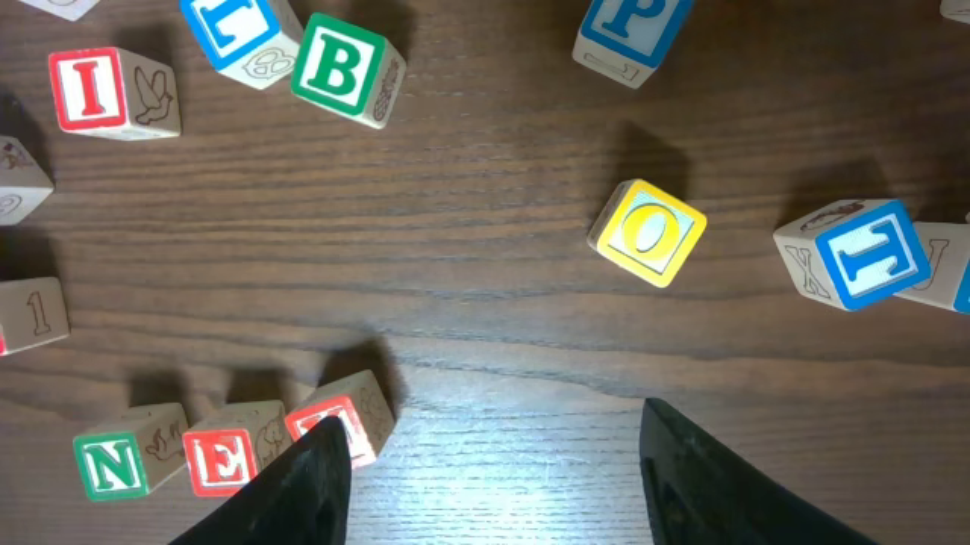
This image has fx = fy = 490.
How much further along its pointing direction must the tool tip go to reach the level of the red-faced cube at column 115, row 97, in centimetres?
12.5 centimetres

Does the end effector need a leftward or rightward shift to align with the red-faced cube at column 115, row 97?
left

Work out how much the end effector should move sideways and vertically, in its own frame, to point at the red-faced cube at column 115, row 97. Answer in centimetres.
14.0 centimetres to the left, 5.4 centimetres up

